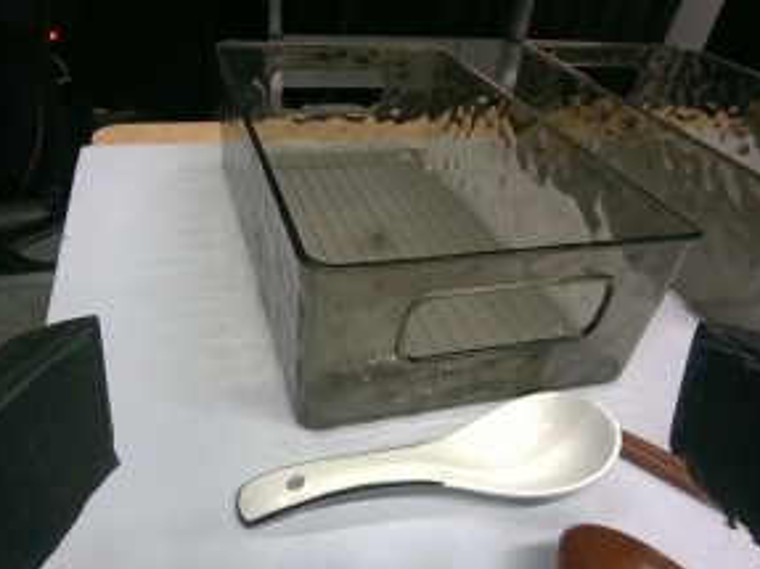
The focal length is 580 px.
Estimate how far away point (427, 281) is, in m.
0.186
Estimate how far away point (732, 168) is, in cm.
27.1
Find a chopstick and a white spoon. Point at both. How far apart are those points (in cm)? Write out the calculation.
Chopstick: pixel (652, 459), depth ≈ 21.8 cm
White spoon: pixel (536, 448), depth ≈ 21.2 cm
Offset in the image plane ≈ 4.7 cm
Depth offset = 21.8 - 21.2 = 0.6 cm
Distance = √(offset in the image plane² + depth offset²) = √(4.7² + 0.6²) = 4.7 cm
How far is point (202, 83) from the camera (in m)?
1.557
